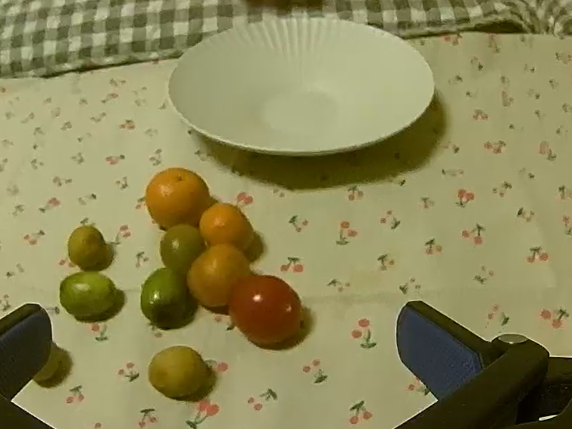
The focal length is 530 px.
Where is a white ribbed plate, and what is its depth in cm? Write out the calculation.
Location: (301, 87)
Endpoints: (169, 86), (433, 86)
Size in the image = 433 − 169 = 264 px
Real size ≈ 20.4 cm
Distance from the camera = focal length × real size ÷ size in the image = 530 × 20.4 ÷ 264 = 41.0 cm
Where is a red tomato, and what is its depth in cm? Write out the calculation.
Location: (266, 309)
Endpoints: (239, 280), (291, 336)
Size in the image = √((291 − 239)² + (336 − 280)²) = 76 px
Real size ≈ 3.9 cm
Distance from the camera = focal length × real size ÷ size in the image = 530 × 3.9 ÷ 76 = 27.2 cm
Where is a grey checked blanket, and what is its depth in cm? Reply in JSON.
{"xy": [103, 7], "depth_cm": 55.2}
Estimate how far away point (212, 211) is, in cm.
31.5
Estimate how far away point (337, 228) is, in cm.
32.5
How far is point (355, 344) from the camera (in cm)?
25.8
